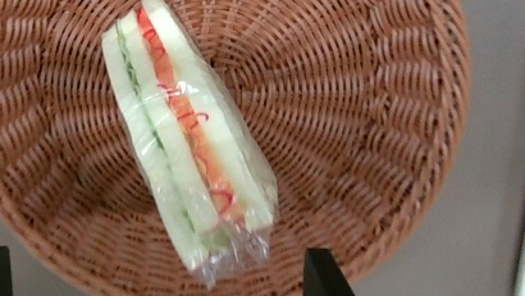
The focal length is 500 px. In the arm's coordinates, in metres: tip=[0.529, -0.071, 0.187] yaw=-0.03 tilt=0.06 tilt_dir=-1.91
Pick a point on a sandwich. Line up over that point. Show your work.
Sandwich: at (188, 136)
Where the gripper would land: (174, 172)
Error right in the image ≈ 0.007 m
Error up in the image ≈ 0.014 m
Image right, in the arm's axes = (cos(yaw), sin(yaw)) = (cos(-0.03), sin(-0.03)) = (1.000, -0.030)
Image up, in the arm's axes = (-sin(yaw), cos(yaw)) = (0.030, 1.000)
Move = error right × image right + error up × image up = 0.007 × (1.000, -0.030) + 0.014 × (0.030, 1.000) = (0.007, 0.014) m
New position = tip + move = (0.529, -0.071) + (0.007, 0.014) = (0.536, -0.057) m
Distance to move = √(0.007² + 0.014²) = 0.016 m
Already lined up (within 0.02 m)? 0.016 < 0.02, so yes
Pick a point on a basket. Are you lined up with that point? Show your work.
Basket: at (348, 0)
Where the gripper would land: (174, 172)
Error right in the image ≈ 0.106 m
Error up in the image ≈ 0.075 m
Image right, in the arm's axes = (cos(yaw), sin(yaw)) = (cos(-0.03), sin(-0.03)) = (1.000, -0.030)
Image up, in the arm's axes = (-sin(yaw), cos(yaw)) = (0.030, 1.000)
Move = error right × image right + error up × image up = 0.106 × (1.000, -0.030) + 0.075 × (0.030, 1.000) = (0.108, 0.072) m
New position = tip + move = (0.529, -0.071) + (0.108, 0.072) = (0.637, 0.001) m
Distance to move = √(0.108² + 0.072²) = 0.130 m
Lined up (within 0.02 m)? 0.130 ≥ 0.02, so no
